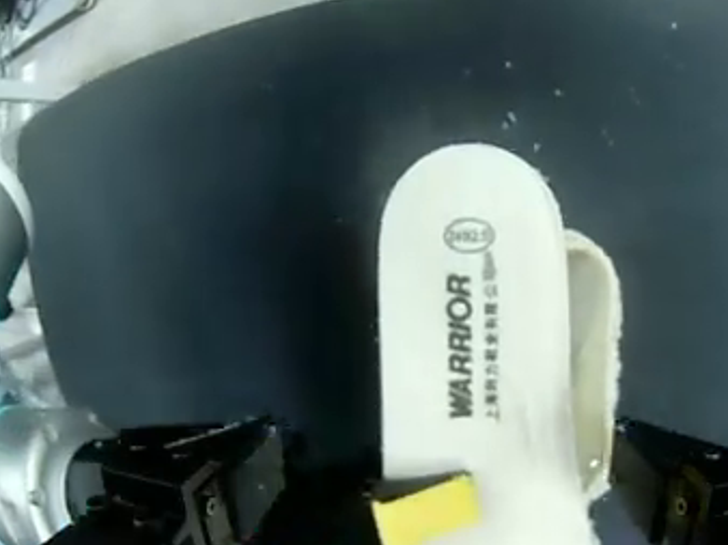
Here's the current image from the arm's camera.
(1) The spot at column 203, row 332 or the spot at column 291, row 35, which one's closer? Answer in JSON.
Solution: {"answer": "spot at column 291, row 35"}
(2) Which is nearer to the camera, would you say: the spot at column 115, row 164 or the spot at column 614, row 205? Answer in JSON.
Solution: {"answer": "spot at column 614, row 205"}
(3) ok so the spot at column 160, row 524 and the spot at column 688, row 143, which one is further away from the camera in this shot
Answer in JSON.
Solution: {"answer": "spot at column 688, row 143"}
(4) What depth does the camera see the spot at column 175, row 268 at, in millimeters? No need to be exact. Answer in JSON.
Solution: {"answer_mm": 377}
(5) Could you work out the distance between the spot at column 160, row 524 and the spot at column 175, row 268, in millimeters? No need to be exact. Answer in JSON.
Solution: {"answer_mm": 344}
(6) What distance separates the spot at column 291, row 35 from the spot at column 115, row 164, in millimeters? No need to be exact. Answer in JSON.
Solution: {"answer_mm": 210}
